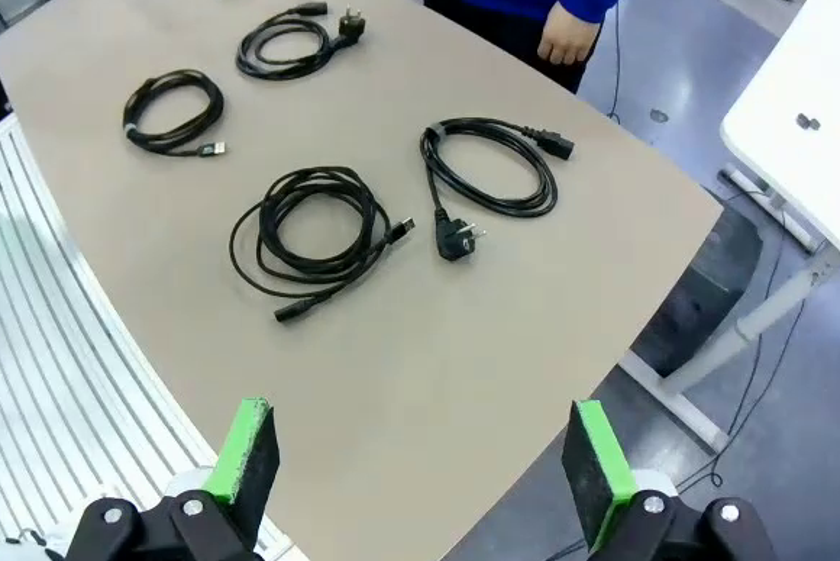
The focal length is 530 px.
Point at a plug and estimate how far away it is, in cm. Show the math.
Position in the image: (456, 235)
Edge pixels: (436, 230), (474, 248)
Size in the image = √((474 - 436)² + (248 - 230)²) = 42 px
True size ≈ 4.2 cm
Depth = focal length · true size / size in the image = 530 · 4.2 / 42 = 53.0 cm
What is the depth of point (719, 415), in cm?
131.3
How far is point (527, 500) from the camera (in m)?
1.250
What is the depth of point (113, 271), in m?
0.515
